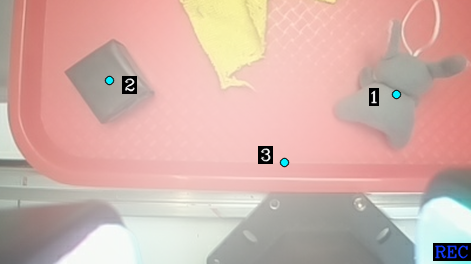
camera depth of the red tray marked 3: 28.6 cm
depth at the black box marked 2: 26.6 cm
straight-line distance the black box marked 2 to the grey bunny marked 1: 19.7 cm
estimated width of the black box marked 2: 4.2 cm
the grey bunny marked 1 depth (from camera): 26.3 cm
